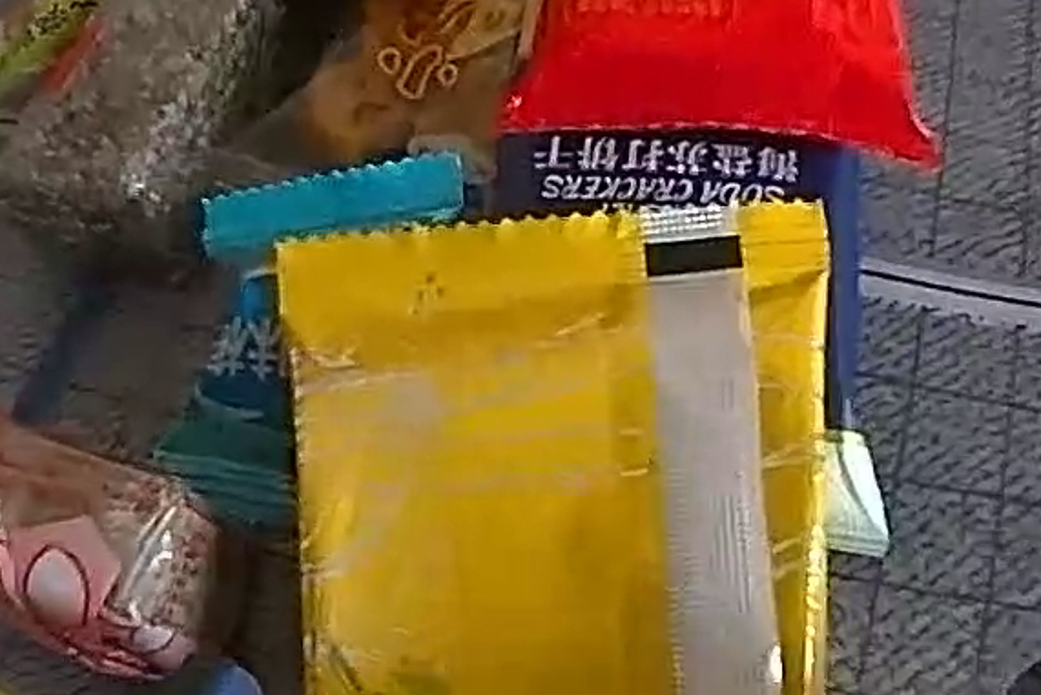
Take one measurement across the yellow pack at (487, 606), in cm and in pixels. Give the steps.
Real size ~ 6.1 cm
Edges: (305, 621), (823, 580)
Apparent size = sqrt((823 - 305)**2 + (621 - 580)**2) = 520 px
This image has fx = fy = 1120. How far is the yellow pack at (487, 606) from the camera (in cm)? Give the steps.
Distance from the camera = focal length * real size / apparent size = 1120 * 6.1 / 520 = 13.1 cm
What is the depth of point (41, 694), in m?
0.142
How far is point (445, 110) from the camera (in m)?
0.182
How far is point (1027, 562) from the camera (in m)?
0.152
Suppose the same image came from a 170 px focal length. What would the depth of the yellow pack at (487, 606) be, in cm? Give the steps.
Distance from the camera = focal length * real size / apparent size = 170 * 6.1 / 520 = 2.0 cm
